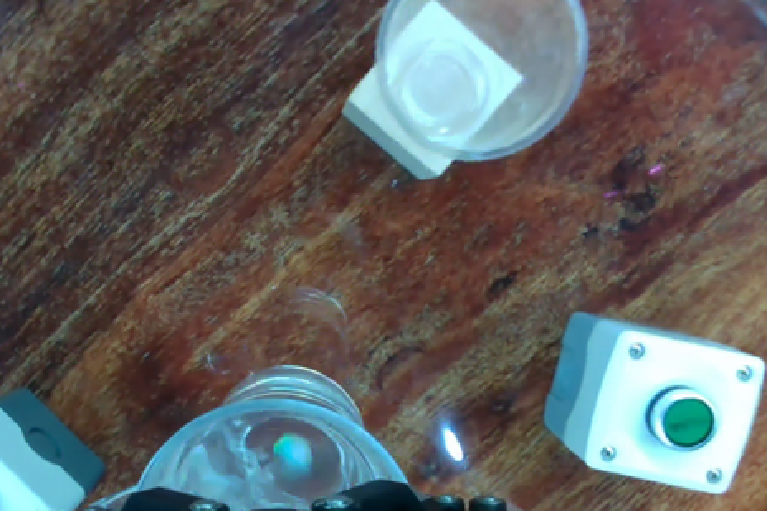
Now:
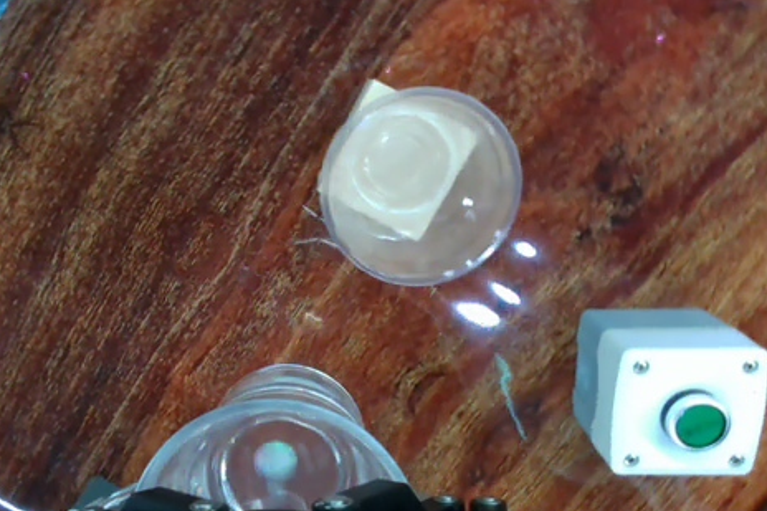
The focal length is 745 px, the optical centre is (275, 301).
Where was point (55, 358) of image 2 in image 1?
[15, 245]
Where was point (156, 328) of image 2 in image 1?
[134, 236]
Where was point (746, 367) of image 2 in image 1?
[740, 374]
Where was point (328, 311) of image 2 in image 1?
[317, 257]
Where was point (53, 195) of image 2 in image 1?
[64, 70]
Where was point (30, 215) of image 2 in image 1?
[34, 86]
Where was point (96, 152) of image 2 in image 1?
[122, 36]
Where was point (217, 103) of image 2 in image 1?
[258, 14]
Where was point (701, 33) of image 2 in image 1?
[736, 58]
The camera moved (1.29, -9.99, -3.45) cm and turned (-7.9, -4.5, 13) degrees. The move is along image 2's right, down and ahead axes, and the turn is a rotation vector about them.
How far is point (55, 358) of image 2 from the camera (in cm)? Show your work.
In image 1: (15, 245)
Lens distortion: small
With the camera's turn undone = (15, 245) rotated by (7.9, 4.5, -13) degrees = (58, 197)
Parallax in y = 197 - 358 = -161 px
Pixels from centre = 197 - 301 = -104 px
Depth = (focal length × move down - pixels from centre × move ahead) / parallax = (745 × (-9.99) - (-104) × (-3.45)) / (-161) = (-7442.55 - 358.8) / (-161) = -7801.35 / (-161) = 48.5 cm
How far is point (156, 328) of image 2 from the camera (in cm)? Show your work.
In image 1: (134, 236)
Lens distortion: small
With the camera's turn undone = (134, 236) rotated by (7.9, 4.5, -13) degrees = (169, 160)
Parallax in y = 160 - 328 = -168 px
Pixels from centre = 160 - 301 = -141 px
Depth = (focal length × move down - pixels from centre × move ahead) / parallax = (745 × (-9.99) - (-141) × (-3.45)) / (-168) = (-7442.55 - 486.45) / (-168) = -7929 / (-168) = 47.2 cm
